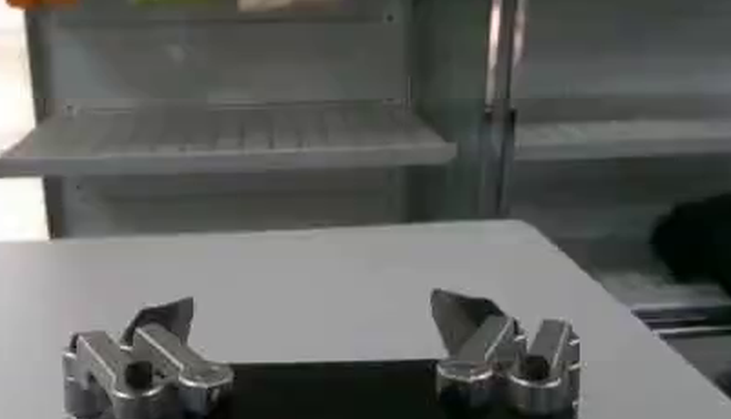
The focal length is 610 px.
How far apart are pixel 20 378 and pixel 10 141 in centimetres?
149.2

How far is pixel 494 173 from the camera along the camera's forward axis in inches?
44.17

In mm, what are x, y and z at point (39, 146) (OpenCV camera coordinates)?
(-661, -126, 1154)

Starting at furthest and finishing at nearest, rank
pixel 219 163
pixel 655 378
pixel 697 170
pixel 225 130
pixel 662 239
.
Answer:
pixel 697 170 > pixel 662 239 > pixel 225 130 > pixel 219 163 > pixel 655 378

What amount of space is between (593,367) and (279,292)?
24.5 cm

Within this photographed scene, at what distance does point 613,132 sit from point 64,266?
1158mm

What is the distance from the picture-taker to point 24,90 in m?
1.559

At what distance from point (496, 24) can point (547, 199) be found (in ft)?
2.481

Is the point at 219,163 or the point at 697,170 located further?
the point at 697,170

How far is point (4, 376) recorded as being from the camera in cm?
39.1

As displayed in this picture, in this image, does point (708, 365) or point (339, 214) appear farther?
point (339, 214)

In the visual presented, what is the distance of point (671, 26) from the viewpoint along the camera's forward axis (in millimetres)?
1595

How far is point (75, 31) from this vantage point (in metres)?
1.353

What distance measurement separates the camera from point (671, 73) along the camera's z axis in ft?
5.384

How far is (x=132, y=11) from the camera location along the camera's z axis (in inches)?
53.48

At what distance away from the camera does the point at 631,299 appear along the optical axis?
4.529 feet

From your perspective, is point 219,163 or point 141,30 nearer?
point 219,163

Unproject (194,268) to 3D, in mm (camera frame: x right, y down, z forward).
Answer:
(-159, 55, 549)

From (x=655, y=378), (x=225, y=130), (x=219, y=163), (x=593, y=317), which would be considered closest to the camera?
(x=655, y=378)

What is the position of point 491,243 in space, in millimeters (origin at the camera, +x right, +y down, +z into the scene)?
(124, 33, 624)

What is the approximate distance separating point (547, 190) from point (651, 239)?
0.272 meters

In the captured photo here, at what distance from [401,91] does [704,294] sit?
810mm

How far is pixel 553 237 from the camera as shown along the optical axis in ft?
5.619
